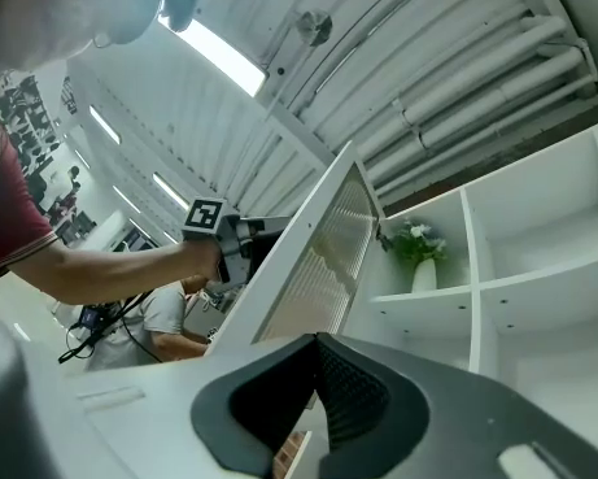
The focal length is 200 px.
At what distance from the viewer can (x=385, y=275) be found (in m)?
0.554

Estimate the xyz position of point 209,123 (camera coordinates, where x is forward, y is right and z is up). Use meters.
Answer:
(1.975, -1.034, 1.301)

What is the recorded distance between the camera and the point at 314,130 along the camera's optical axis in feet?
5.081

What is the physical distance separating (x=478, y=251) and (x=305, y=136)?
150.5 cm

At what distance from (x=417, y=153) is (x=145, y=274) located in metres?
1.238

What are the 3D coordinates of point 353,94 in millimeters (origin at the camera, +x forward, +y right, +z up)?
(1188, 369, 1049)

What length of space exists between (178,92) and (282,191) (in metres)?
1.708

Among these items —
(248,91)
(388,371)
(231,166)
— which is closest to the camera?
(388,371)

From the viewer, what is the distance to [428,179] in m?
1.058

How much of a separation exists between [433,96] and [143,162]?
4.387 meters

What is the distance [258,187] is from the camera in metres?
2.442

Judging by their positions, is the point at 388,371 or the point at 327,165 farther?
the point at 327,165

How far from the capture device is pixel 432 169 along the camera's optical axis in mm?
985

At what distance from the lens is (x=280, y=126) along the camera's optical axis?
1432 mm

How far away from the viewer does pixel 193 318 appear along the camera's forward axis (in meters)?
1.947

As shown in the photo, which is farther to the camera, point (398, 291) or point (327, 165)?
point (327, 165)

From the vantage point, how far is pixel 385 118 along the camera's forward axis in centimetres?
120.7

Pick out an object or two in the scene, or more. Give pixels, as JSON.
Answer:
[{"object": "door", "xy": [308, 261]}]
